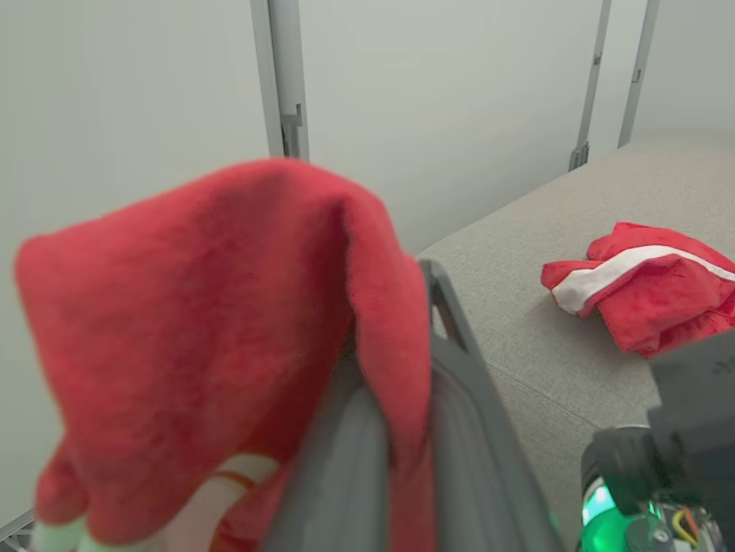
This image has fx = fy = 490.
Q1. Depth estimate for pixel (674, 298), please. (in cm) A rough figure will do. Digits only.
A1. 40

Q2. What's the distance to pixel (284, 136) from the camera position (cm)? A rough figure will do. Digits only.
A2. 76

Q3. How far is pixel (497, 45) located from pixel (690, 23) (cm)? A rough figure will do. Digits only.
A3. 57

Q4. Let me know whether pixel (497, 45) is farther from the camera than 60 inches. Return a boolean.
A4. False

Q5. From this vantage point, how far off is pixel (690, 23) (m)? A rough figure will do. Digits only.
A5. 1.11

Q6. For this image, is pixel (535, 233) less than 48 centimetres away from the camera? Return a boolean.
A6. False

